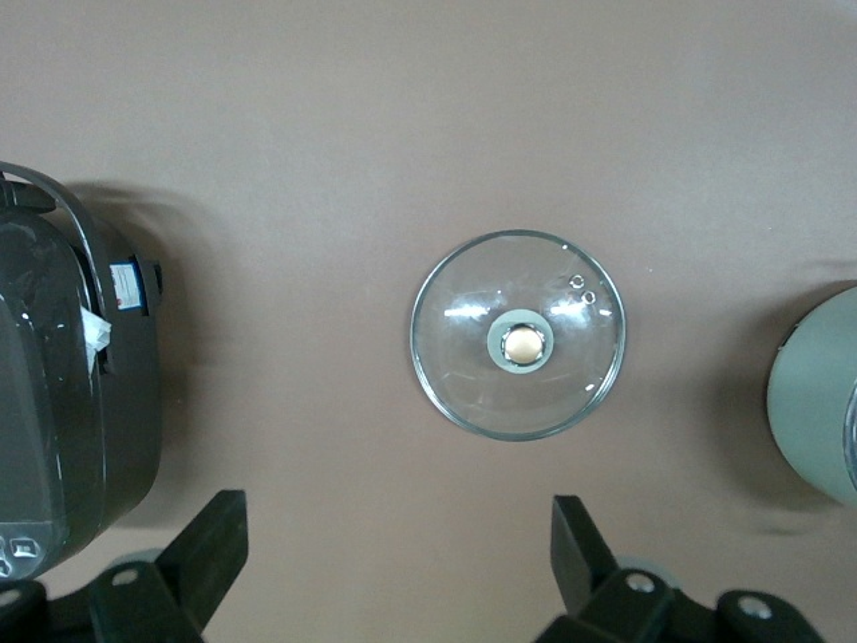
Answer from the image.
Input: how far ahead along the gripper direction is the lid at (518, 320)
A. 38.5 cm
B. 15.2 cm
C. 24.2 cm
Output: A
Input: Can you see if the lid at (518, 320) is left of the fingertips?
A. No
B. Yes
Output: A
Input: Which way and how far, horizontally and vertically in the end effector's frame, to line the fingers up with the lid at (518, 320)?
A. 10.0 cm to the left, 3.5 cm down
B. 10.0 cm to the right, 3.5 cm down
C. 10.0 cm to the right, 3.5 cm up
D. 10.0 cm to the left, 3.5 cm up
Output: C
